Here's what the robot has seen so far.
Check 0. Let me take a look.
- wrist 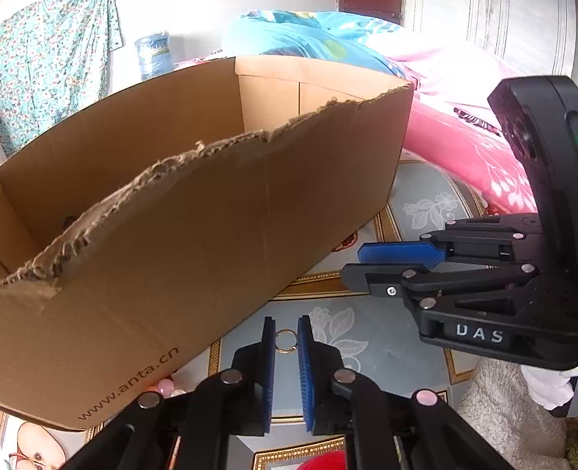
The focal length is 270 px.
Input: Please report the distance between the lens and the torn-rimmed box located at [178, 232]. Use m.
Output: 0.082 meters
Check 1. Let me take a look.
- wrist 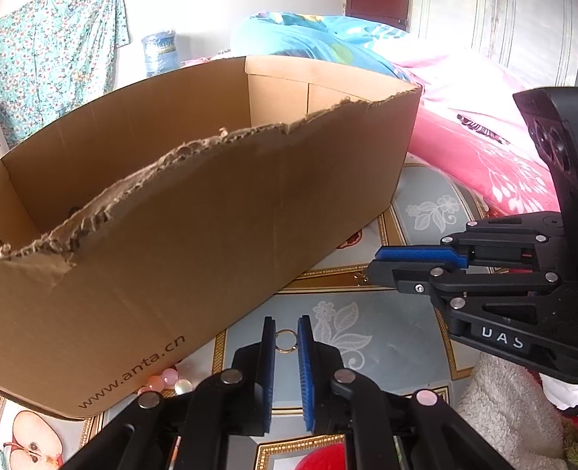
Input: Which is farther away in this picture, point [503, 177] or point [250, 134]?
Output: point [503, 177]
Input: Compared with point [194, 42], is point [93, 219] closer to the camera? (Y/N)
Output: Y
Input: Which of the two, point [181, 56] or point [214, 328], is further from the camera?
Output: point [181, 56]
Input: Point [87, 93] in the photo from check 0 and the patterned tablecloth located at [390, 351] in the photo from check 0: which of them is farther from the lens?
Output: point [87, 93] in the photo from check 0
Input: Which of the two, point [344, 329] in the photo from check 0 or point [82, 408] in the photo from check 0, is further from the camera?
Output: point [344, 329] in the photo from check 0
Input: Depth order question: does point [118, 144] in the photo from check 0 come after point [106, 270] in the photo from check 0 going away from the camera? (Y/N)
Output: Y
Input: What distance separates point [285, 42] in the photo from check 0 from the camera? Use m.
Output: 0.401 meters
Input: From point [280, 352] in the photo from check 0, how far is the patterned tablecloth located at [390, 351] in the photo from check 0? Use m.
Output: 0.066 meters
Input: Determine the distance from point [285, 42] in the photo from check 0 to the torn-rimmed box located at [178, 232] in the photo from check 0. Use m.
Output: 0.484 meters
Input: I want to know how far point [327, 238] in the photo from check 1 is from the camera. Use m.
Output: 0.173 meters
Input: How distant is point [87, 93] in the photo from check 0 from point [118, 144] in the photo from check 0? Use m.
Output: 1.887 meters
